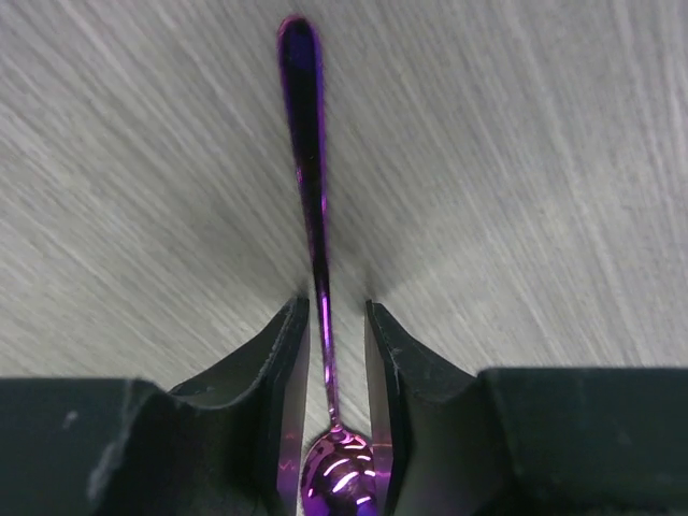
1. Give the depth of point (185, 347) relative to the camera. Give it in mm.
157
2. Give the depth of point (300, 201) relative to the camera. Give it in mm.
133
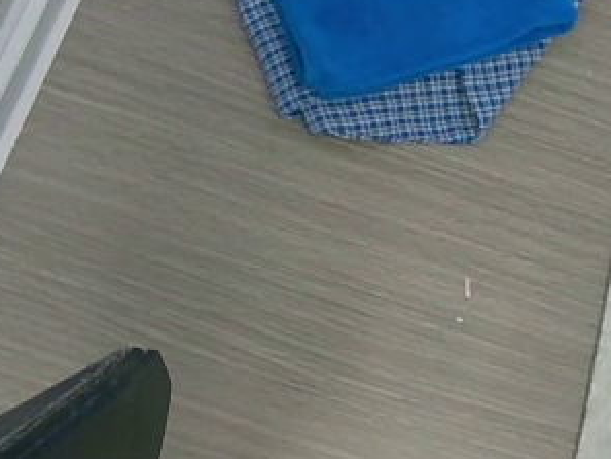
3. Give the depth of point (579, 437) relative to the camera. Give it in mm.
400
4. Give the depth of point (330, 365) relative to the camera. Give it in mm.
407
